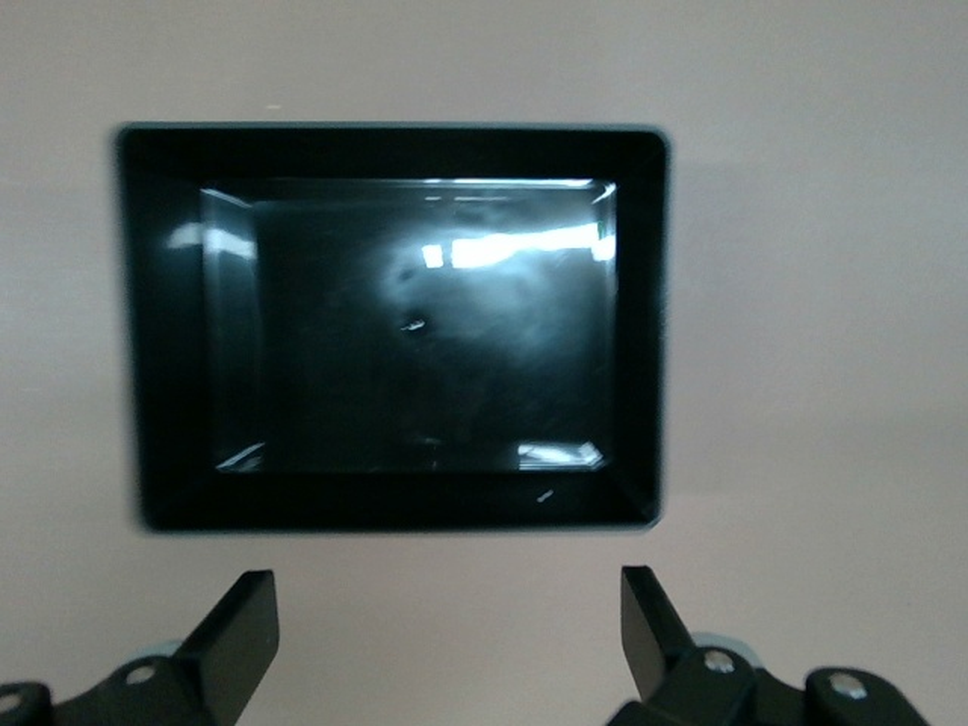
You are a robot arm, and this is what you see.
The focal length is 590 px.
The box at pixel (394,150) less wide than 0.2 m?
No.
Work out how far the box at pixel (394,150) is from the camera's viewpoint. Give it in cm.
37.1 cm.
